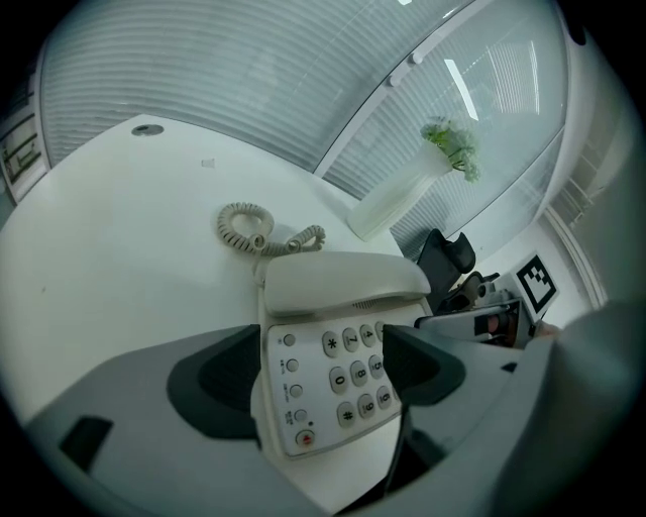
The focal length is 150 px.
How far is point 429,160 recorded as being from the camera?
0.662 feet

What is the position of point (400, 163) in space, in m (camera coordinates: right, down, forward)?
(0.253, -0.316, 0.434)

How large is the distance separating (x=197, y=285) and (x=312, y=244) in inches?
5.58

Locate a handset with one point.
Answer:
(343, 281)

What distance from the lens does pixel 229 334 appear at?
60 millimetres

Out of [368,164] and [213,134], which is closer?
[213,134]

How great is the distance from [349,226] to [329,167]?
0.638 feet

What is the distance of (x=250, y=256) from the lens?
0.155m

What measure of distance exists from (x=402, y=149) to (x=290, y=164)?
0.356 m

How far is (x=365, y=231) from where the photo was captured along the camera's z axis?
12.51 inches

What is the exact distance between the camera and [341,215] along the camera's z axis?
34.0cm

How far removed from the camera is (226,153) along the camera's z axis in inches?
8.51

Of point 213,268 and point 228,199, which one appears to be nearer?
point 213,268

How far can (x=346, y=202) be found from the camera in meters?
0.402

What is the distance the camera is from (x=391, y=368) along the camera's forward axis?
68mm

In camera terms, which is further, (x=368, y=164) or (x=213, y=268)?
(x=368, y=164)

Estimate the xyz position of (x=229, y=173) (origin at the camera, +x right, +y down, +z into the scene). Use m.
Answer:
(-0.150, -0.132, 0.199)

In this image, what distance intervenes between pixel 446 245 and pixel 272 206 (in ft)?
3.207
